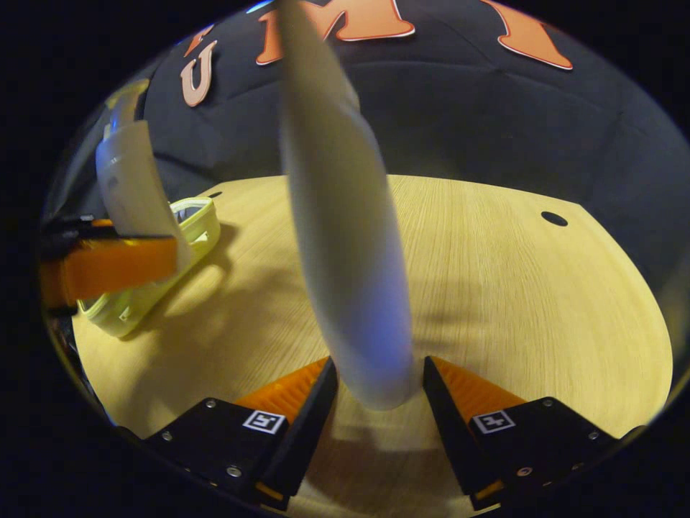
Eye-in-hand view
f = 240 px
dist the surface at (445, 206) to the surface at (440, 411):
340 millimetres.
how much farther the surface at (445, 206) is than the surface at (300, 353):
172 millimetres.
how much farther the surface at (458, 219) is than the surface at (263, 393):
211 millimetres.
